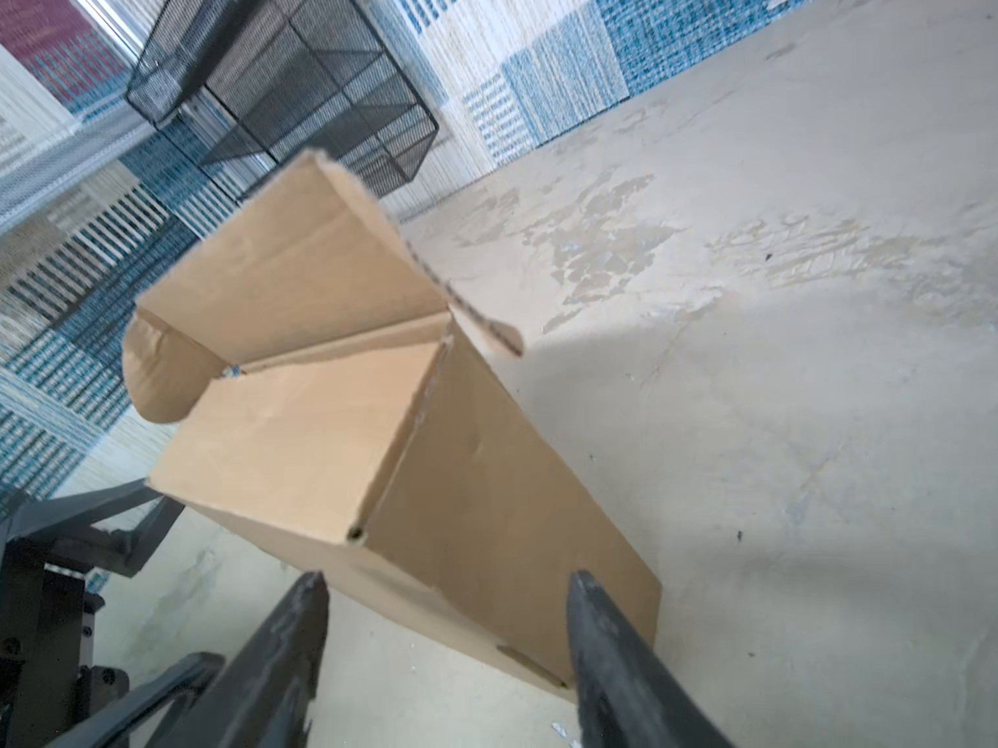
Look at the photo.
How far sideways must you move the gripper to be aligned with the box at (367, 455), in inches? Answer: The arm's lateral step to align the jaws with the box at (367, 455) is 0.6 inches to the left.
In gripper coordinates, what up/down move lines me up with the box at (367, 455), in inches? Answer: The TCP, moving up or down in gripper coordinates to center on the box at (367, 455), needs to go 1.0 inches up.
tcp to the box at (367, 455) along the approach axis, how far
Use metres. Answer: Along the tool axis, the box at (367, 455) sits beyond the tool tip by 0.016 metres.
